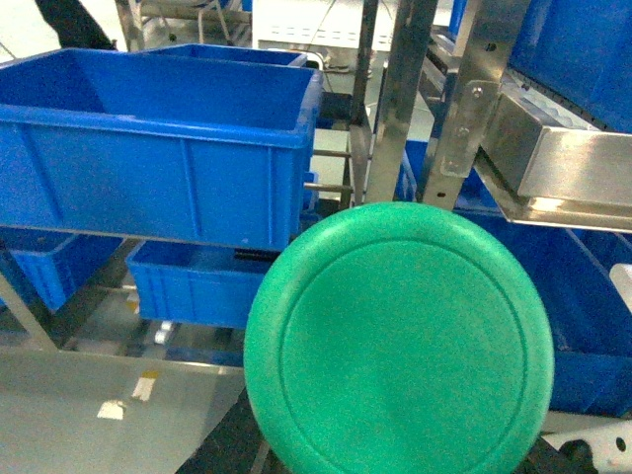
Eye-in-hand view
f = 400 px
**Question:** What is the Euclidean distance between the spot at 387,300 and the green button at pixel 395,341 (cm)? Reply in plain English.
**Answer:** The Euclidean distance from the spot at 387,300 to the green button at pixel 395,341 measures 0.7 centimetres.

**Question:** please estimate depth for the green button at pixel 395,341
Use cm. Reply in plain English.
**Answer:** The distance from the camera to the green button at pixel 395,341 is 6.8 centimetres.

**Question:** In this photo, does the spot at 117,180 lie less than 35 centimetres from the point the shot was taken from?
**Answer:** no

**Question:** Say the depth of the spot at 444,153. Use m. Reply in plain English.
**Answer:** The distance between the lens and the spot at 444,153 is 0.506 metres.

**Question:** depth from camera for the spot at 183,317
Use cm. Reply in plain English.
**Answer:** The spot at 183,317 lies at roughly 93.4 centimetres from the camera.

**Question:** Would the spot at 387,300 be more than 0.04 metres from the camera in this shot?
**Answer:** yes

